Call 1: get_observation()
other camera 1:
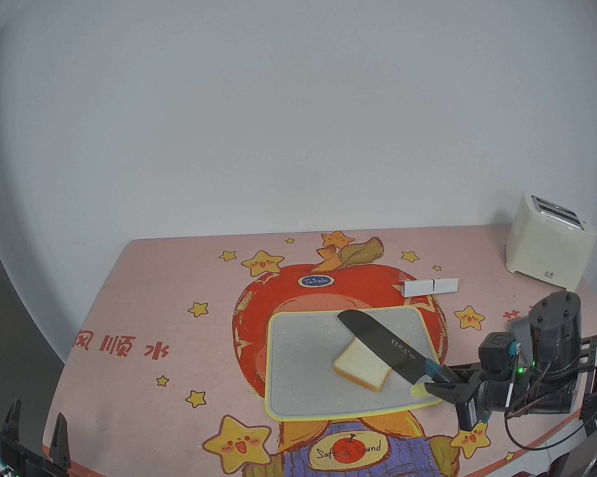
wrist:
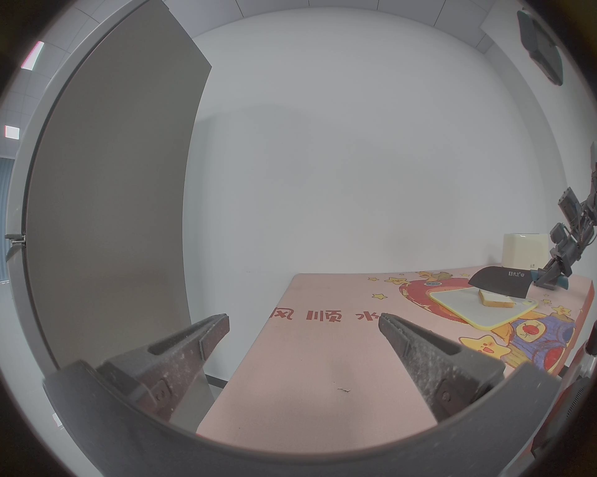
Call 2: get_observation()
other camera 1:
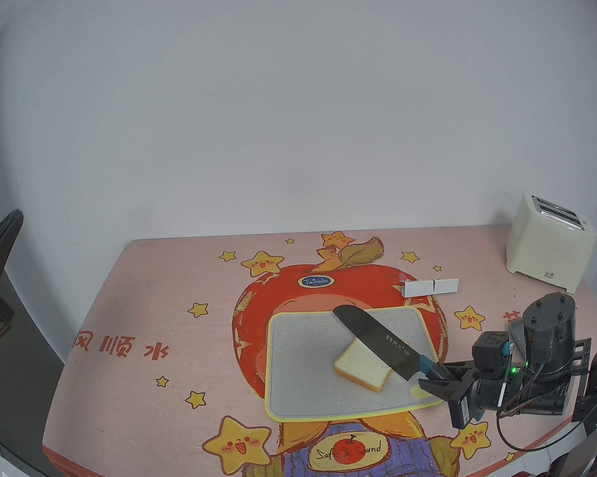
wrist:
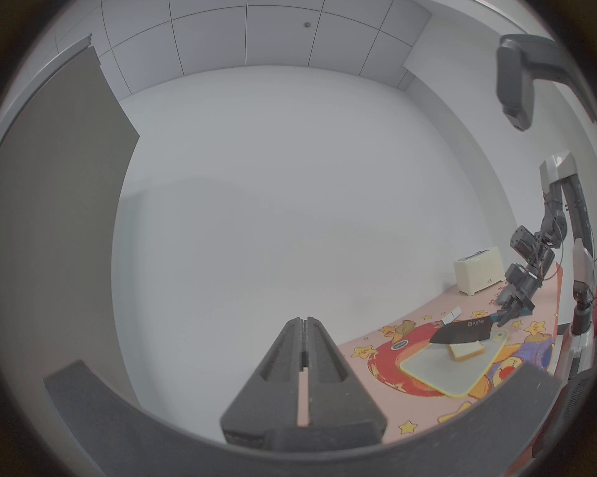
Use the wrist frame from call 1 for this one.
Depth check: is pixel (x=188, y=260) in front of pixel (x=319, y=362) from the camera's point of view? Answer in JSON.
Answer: {"estimate": false}
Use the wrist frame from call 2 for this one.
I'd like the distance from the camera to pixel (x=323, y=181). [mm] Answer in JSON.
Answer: {"estimate_mm": 558}
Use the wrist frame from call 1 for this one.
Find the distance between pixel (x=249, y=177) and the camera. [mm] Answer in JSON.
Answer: {"estimate_mm": 604}
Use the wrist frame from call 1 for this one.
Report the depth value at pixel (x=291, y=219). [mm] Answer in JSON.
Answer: {"estimate_mm": 591}
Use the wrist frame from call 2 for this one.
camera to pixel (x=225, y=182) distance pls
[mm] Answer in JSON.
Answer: {"estimate_mm": 479}
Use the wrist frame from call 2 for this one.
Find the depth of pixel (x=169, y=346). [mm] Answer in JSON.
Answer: {"estimate_mm": 347}
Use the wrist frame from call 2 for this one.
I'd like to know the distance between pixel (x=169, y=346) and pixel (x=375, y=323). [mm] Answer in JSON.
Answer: {"estimate_mm": 694}
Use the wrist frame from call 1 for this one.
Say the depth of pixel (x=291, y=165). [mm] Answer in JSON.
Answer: {"estimate_mm": 591}
